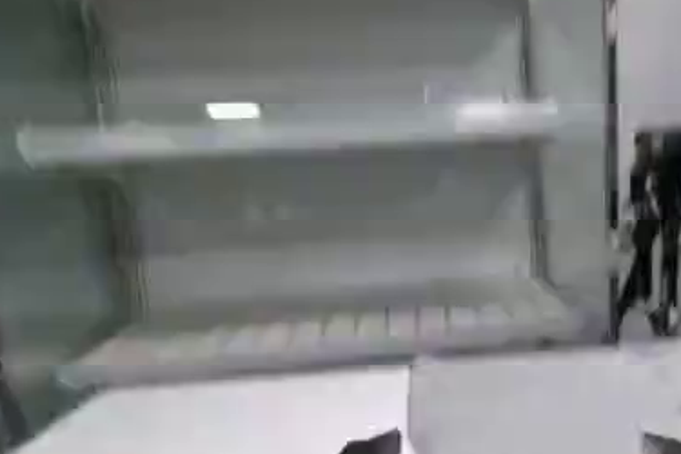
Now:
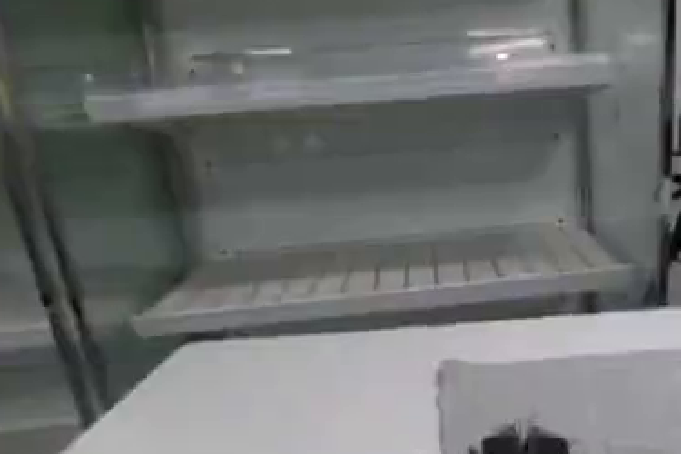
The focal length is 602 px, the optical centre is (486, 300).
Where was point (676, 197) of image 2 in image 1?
[626, 246]
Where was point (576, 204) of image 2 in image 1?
[531, 254]
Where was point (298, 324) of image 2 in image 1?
[241, 375]
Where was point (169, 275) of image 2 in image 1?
[103, 325]
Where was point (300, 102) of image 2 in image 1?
[247, 148]
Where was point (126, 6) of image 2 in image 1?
[73, 53]
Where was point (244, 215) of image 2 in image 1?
[191, 264]
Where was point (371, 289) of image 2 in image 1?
[318, 340]
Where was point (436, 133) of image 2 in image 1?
[390, 183]
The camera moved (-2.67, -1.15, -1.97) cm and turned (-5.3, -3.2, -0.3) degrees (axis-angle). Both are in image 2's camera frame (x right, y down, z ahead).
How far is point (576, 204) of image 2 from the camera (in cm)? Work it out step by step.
Match in image 1: (531, 254)
Lens distortion: small
With the camera's turn undone = (531, 254) rotated by (5.3, 3.2, 0.3) degrees = (566, 197)
Disparity in x = 566 − 576 = -10 px
Pixels from centre = 566 − 486 = 80 px
Depth = (focal length × move right − pixels from centre × move ahead) / disparity = (602 × (-2.67) − 80 × (-1.97)) / (-10) = (-1607.34 − (-157.6)) / (-10) = -1449.74 / (-10) = 145.0 cm
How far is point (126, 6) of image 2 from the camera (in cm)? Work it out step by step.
Match in image 1: (73, 53)
Lens distortion: small
With the camera's turn undone = (73, 53) rotated by (5.3, 3.2, 0.3) degrees = (106, -6)
Disparity in x = 106 − 126 = -20 px
Pixels from centre = 106 − 486 = -380 px
Depth = (focal length × move right − pixels from centre × move ahead) / disparity = (602 × (-2.67) − (-380) × (-1.97)) / (-20) = (-1607.34 − 748.6) / (-20) = -2355.94 / (-20) = 117.8 cm
